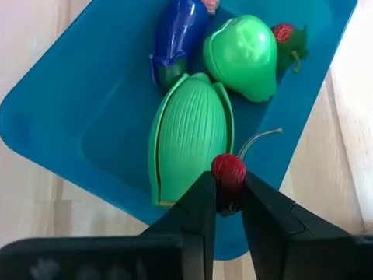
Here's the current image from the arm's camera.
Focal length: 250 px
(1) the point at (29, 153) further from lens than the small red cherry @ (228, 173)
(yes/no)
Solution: yes
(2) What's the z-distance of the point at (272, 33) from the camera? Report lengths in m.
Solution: 0.165 m
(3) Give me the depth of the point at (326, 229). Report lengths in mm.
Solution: 57 mm
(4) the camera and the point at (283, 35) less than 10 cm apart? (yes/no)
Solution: no
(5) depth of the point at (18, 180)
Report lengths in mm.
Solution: 172 mm
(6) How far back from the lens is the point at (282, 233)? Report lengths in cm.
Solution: 6.0 cm
